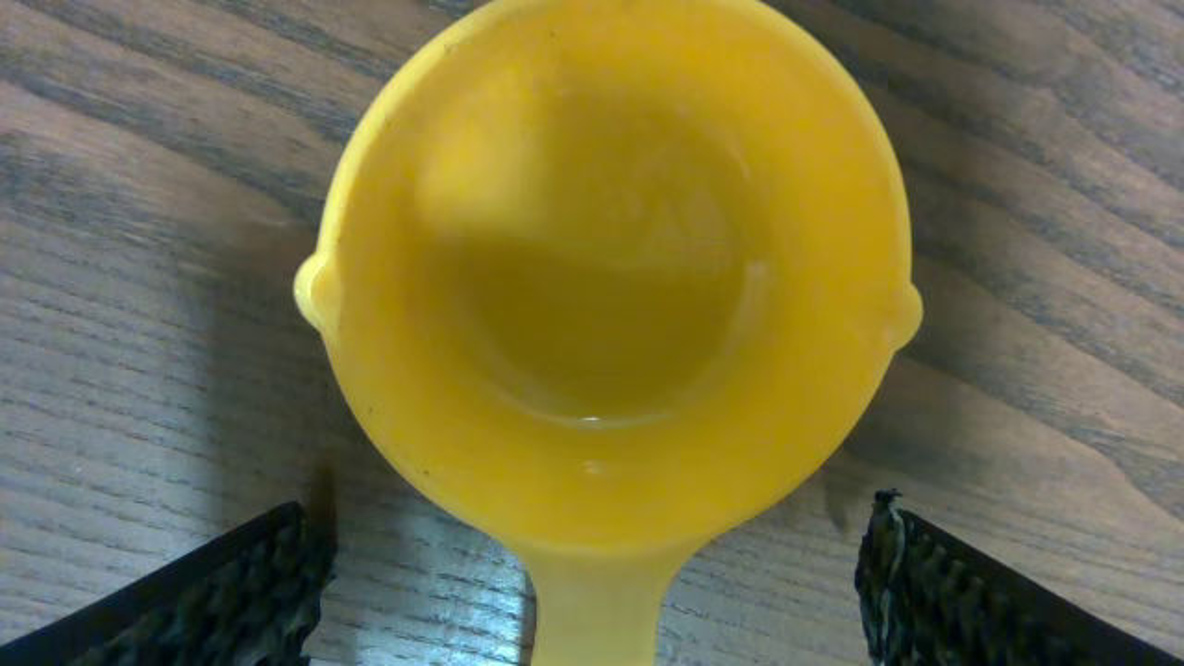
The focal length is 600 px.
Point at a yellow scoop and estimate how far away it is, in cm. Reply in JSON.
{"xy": [611, 317], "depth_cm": 9.5}
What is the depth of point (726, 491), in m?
0.081
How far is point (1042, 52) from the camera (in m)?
0.102
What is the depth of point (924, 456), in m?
0.110
